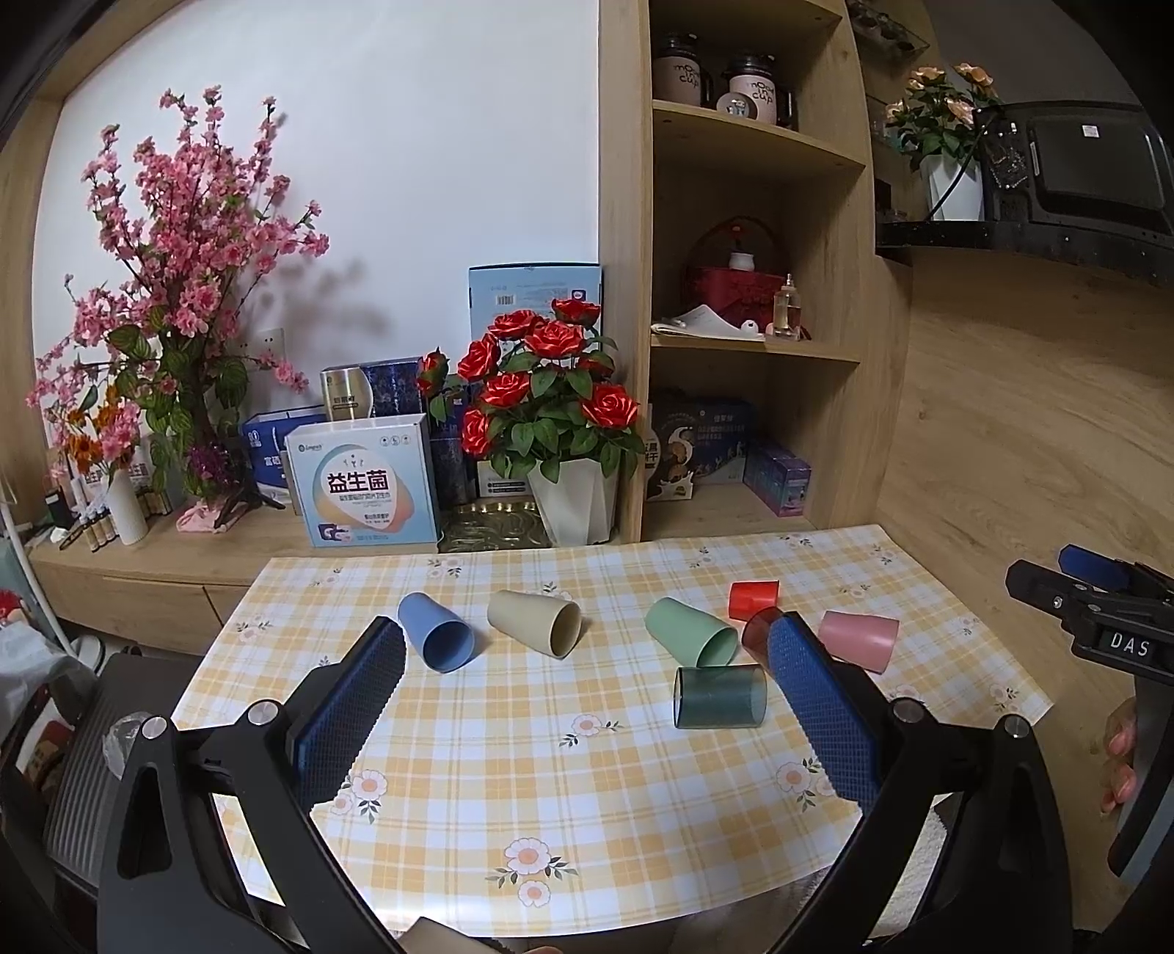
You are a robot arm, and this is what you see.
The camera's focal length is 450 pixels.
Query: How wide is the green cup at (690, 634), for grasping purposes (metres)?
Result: Around 0.065 meters across.
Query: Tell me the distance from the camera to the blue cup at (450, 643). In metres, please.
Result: I'd say 0.520 meters.
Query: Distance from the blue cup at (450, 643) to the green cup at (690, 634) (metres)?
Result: It's about 0.290 meters.
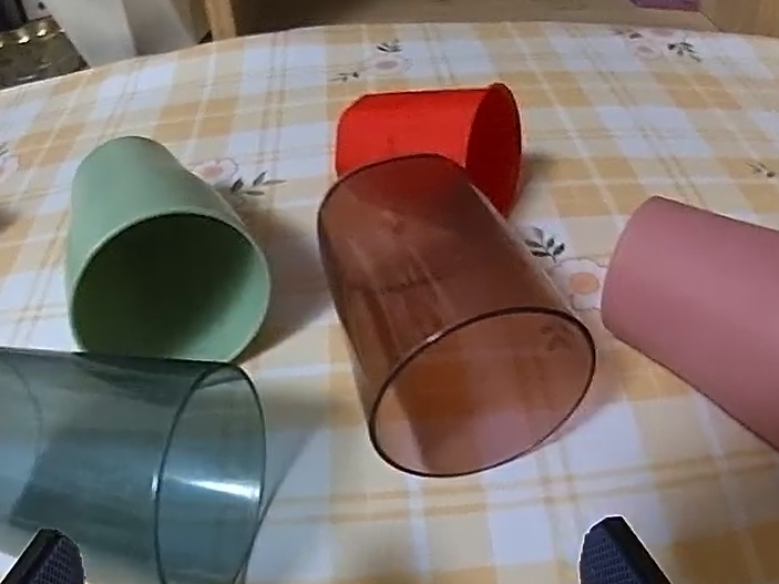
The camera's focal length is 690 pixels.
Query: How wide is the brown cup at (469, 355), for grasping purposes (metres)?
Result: Around 0.059 meters across.
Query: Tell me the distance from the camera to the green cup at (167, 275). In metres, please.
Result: I'd say 0.271 meters.
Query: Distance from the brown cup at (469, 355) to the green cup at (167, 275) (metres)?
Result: It's about 0.130 meters.
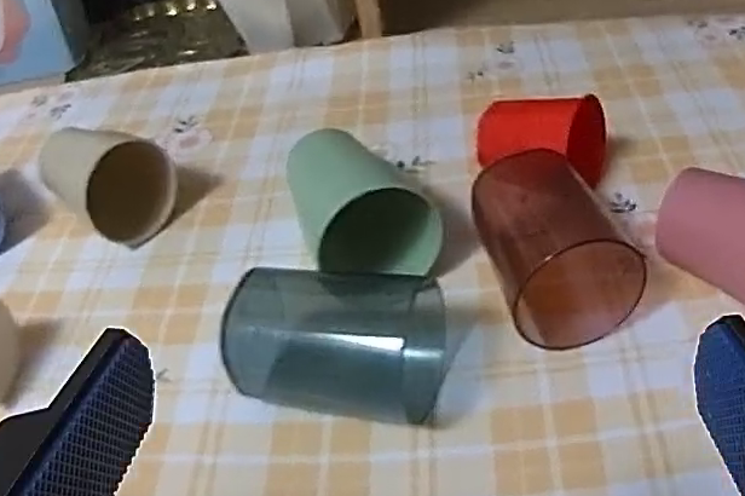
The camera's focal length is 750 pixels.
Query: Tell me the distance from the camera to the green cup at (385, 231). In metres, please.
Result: I'd say 0.430 meters.
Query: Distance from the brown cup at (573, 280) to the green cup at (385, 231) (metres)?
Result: It's about 0.121 meters.
